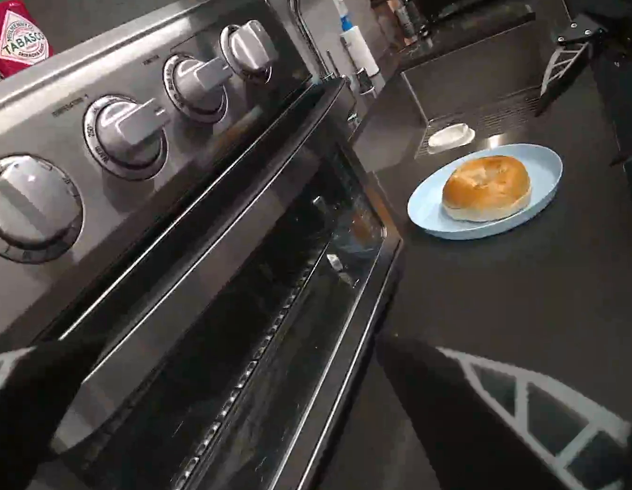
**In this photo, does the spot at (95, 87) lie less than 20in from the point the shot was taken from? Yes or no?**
Yes

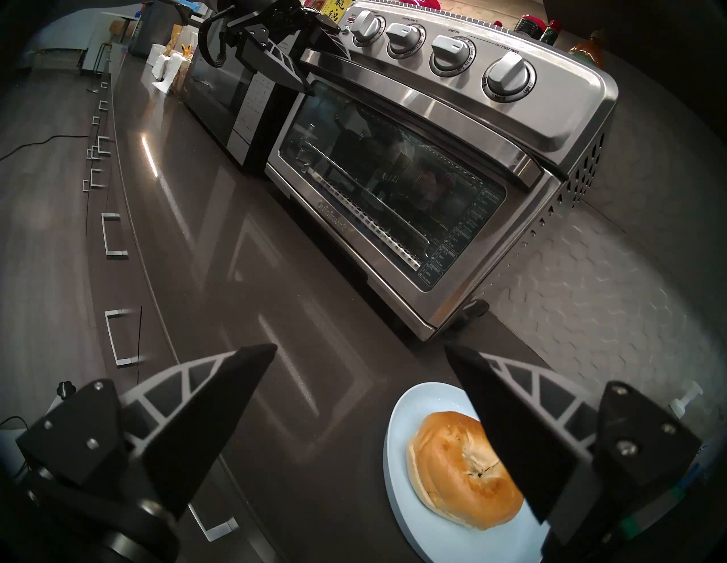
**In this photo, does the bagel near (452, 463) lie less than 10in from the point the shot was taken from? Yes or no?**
Yes

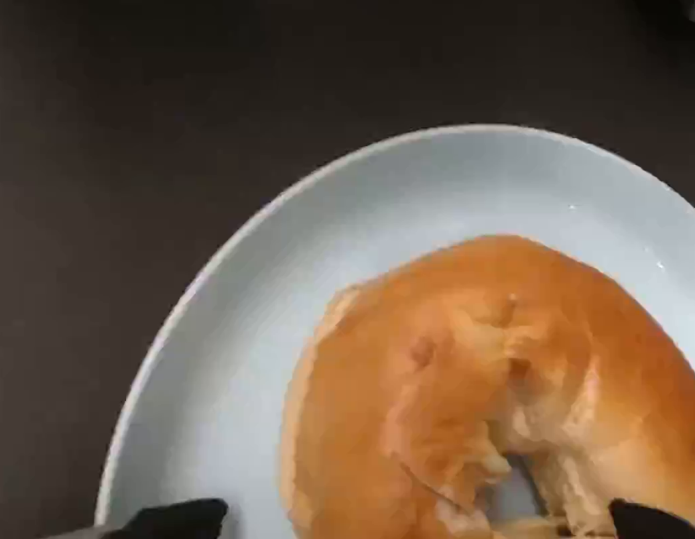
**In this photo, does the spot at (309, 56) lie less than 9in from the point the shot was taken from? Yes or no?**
Yes

